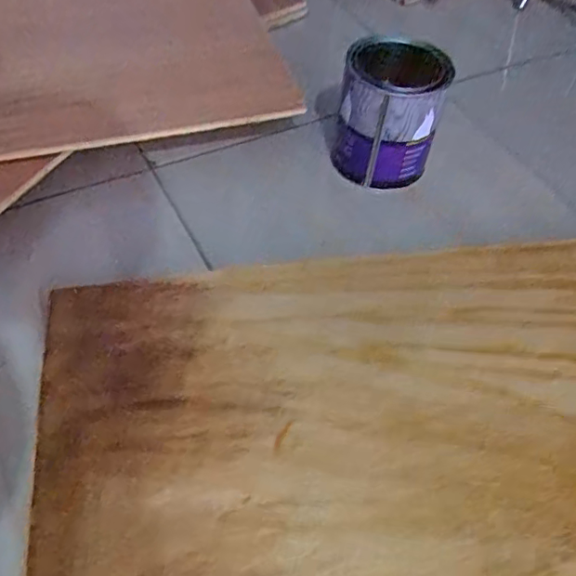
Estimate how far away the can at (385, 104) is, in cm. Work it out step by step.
Edge pixels: (403, 39), (380, 189)
True size ≈ 16.4 cm
Size in the image = sqrt((403 - 380)^2 + (189 - 39)^2) = 152 px
Focal length ≈ 580 px
Depth = focal length * true size / size in the image = 580 * 16.4 / 152 = 62.6 cm
